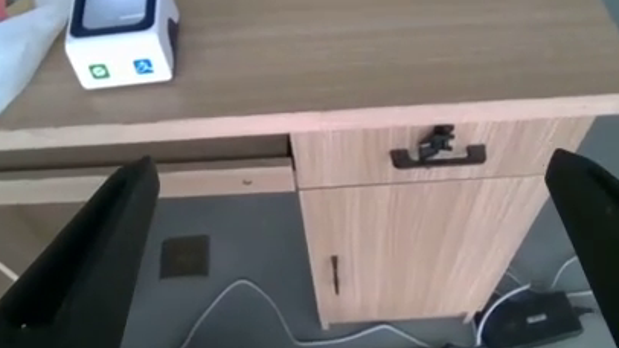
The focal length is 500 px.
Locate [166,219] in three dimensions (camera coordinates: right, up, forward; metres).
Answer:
(-0.360, -0.115, 1.269)

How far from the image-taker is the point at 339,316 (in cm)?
98.4

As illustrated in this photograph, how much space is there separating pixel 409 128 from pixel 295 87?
0.420 ft

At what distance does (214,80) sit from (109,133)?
0.391 ft

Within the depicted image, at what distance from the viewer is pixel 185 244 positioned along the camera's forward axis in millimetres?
1222

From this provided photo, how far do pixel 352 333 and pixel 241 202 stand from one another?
0.431m

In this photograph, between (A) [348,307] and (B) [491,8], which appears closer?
(B) [491,8]

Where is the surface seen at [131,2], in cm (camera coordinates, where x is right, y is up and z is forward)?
(-17.8, 17.3, 51.1)

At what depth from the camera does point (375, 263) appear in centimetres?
79.1

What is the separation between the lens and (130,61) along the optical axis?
0.501m

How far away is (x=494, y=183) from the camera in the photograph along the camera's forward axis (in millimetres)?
619

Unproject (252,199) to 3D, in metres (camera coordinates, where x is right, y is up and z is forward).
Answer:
(-0.145, -0.065, 1.283)

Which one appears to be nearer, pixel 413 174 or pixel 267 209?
pixel 413 174

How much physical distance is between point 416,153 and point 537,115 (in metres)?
0.128

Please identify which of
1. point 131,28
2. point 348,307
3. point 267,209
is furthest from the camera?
point 267,209

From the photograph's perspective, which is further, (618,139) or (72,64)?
(618,139)

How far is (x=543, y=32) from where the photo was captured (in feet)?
1.776

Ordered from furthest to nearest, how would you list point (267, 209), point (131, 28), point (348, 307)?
point (267, 209) → point (348, 307) → point (131, 28)

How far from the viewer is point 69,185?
0.597m

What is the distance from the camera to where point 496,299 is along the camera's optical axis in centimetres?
112.4

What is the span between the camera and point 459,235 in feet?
2.401

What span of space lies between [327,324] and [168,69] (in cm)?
71.2

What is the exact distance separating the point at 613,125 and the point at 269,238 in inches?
41.44
